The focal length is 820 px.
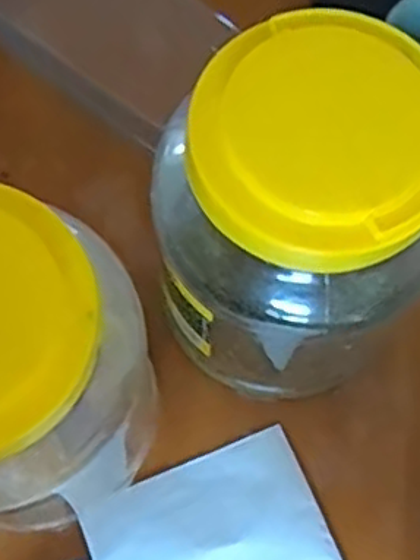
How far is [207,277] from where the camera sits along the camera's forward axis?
16.45 inches

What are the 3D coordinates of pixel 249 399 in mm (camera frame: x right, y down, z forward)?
(26, 79, 532)

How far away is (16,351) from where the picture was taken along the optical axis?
325 mm

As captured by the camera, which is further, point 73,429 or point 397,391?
point 397,391

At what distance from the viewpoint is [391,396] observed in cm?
54.5

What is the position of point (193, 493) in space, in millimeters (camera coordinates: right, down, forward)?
(-10, 135, 508)

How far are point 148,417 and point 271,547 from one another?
110 mm

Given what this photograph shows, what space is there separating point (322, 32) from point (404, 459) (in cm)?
28.0

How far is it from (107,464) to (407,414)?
19.8 centimetres

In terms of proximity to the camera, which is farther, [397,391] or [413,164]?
[397,391]

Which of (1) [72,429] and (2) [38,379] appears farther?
(1) [72,429]

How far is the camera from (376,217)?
1.143ft

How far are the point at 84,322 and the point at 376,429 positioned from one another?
0.267 m

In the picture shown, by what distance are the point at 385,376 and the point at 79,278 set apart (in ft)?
0.931

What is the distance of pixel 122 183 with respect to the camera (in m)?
0.569

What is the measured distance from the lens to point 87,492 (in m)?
0.493

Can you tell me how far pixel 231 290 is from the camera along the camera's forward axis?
416mm

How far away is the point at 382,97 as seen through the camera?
36.3 centimetres

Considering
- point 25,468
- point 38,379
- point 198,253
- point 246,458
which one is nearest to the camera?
point 38,379

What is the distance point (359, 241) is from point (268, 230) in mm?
39

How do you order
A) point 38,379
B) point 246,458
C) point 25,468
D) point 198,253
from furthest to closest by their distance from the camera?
point 246,458
point 25,468
point 198,253
point 38,379

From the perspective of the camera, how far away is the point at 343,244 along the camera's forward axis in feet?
1.158

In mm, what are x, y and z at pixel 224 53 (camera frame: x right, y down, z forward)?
(6, -102, 375)
